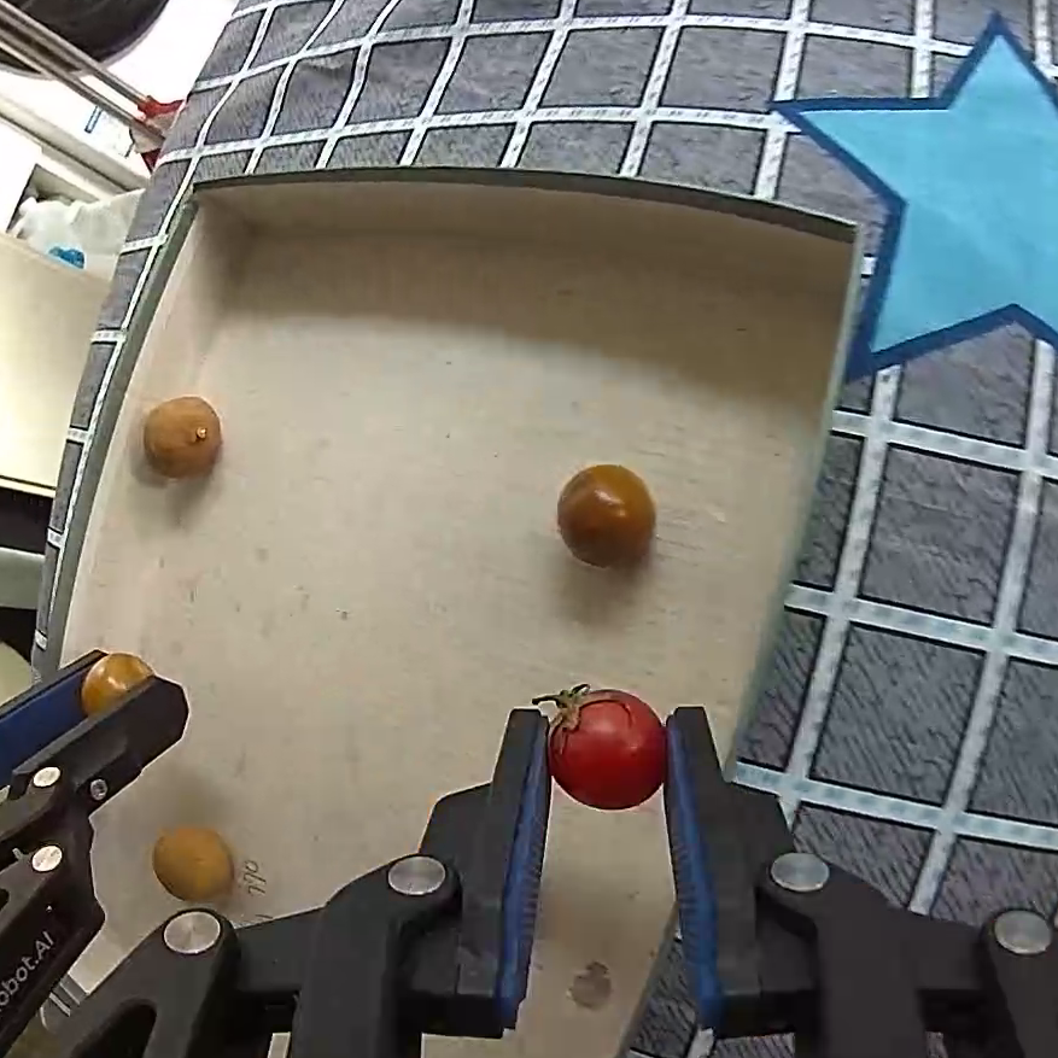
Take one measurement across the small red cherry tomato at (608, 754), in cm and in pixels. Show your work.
Actual span ≈ 2.0 cm
Edge pixels: (593, 688), (621, 809)
Span in pixels = √((621 - 593)² + (809 - 688)²) = 124 px
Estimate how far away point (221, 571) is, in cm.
20.8
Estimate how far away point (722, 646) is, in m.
0.17
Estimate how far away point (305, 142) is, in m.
0.23
